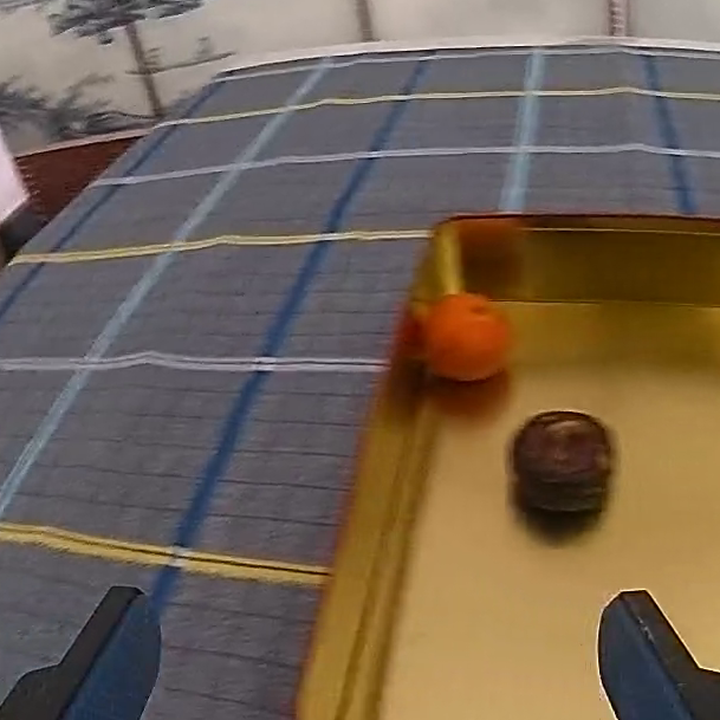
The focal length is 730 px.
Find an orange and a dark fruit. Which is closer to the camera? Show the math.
Orange: at (467, 337), depth ≈ 28.3 cm
Dark fruit: at (559, 449), depth ≈ 23.8 cm
Comparison: 23.8 < 28.3
Closer to the camera: dark fruit
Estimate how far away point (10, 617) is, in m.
0.254
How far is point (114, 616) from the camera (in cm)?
9.8
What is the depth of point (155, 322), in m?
0.377
